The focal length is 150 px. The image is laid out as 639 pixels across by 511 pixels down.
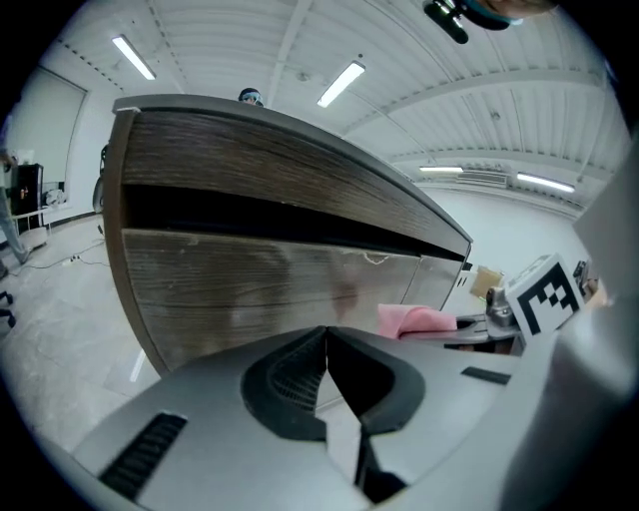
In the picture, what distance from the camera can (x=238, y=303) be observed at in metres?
0.119

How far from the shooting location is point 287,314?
14.7 cm

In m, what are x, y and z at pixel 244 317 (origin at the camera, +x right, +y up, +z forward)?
(-0.072, -0.058, 0.126)

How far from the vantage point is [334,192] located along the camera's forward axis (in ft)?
0.403

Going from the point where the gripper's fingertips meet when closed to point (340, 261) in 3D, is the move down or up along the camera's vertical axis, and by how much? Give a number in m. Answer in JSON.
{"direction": "up", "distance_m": 0.047}

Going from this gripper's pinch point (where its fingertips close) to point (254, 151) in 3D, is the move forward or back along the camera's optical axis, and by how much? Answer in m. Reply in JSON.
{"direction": "back", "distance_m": 0.024}

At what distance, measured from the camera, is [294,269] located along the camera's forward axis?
0.436 ft

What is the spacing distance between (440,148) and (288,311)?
445.1 cm

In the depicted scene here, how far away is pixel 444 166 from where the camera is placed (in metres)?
2.809

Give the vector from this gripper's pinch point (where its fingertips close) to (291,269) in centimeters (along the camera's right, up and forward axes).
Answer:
(-3.5, 4.1, 2.2)

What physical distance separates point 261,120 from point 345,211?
3.90 inches

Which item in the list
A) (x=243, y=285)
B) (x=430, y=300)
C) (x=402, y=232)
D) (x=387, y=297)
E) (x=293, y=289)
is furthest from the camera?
(x=430, y=300)

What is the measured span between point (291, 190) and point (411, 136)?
12.932 feet

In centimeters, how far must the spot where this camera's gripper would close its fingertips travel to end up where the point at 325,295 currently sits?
5.4

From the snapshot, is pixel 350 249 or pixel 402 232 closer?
pixel 350 249

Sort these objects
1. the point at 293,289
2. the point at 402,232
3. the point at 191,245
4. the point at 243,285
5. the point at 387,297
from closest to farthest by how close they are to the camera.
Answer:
the point at 191,245, the point at 243,285, the point at 293,289, the point at 402,232, the point at 387,297

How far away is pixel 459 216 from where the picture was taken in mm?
3477

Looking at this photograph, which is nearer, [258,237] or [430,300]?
[258,237]

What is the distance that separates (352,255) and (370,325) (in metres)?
0.155

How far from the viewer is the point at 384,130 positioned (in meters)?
2.709

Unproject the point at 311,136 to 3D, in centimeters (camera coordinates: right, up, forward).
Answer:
(-0.8, 9.1, 9.8)

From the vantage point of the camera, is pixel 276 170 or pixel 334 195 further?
pixel 334 195

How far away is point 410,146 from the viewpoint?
2994mm

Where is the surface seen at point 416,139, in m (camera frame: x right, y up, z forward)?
(2.153, 2.652, 2.610)

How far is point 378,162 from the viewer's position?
0.132m

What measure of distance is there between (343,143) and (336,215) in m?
0.063
